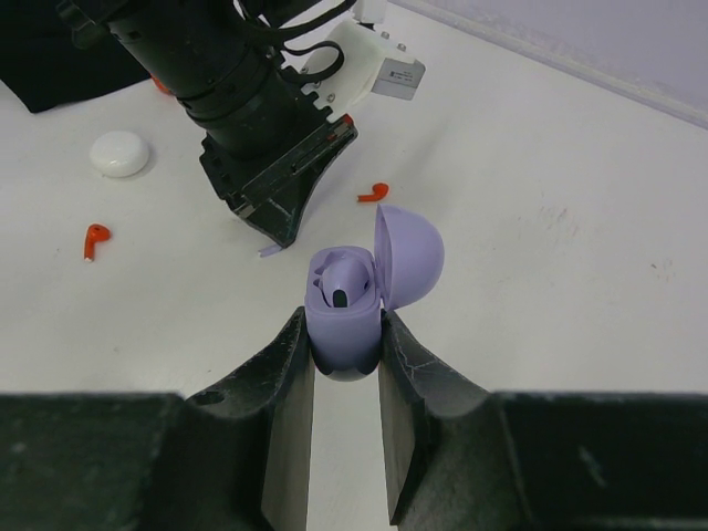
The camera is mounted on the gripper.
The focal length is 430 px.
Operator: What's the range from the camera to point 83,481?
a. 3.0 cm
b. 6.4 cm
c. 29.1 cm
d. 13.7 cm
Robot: a
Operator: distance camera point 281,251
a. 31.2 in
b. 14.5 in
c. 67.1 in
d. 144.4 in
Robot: b
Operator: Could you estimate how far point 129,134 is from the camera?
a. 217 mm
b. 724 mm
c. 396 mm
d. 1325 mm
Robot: c
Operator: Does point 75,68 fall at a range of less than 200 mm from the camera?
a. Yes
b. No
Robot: b
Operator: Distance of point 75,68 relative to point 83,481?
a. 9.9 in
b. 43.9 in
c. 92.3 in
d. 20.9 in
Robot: d
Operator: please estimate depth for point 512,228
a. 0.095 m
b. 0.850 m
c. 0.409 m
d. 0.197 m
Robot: c
